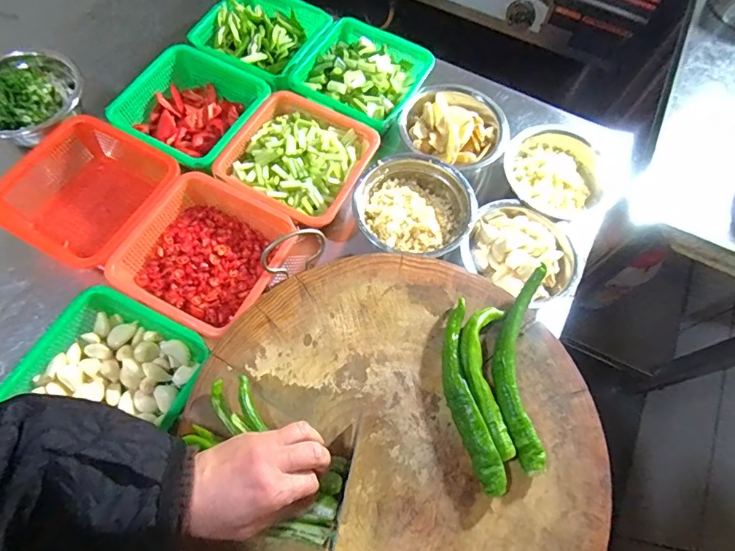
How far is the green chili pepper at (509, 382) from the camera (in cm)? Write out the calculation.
Edges: (537, 268), (535, 475)
Real size ≈ 21.1 cm
Apparent size = √((537 − 535)² + (475 − 268)²) = 207 px
Focal length ≈ 450 px
Depth = focal length × real size ÷ apparent size = 450 × 21.1 ÷ 207 = 45.9 cm
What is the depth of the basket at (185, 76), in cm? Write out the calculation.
Edges: (104, 115), (270, 89)
Real size ≈ 23.9 cm
Apparent size = √((270 − 104)² + (115 − 89)²) = 168 px
Depth = focal length × real size ÷ apparent size = 450 × 23.9 ÷ 168 = 64.0 cm
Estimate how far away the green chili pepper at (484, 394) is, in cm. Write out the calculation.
Edges: (490, 307), (503, 462)
Real size ≈ 15.7 cm
Apparent size = √((503 − 490)² + (462 − 307)²) = 156 px
Depth = focal length × real size ÷ apparent size = 450 × 15.7 ÷ 156 = 45.3 cm
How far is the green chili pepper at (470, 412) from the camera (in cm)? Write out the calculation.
Edges: (448, 314), (493, 497)
Real size ≈ 18.8 cm
Apparent size = √((493 − 448)² + (497 − 314)²) = 188 px
Depth = focal length × real size ÷ apparent size = 450 × 18.8 ÷ 188 = 45.0 cm
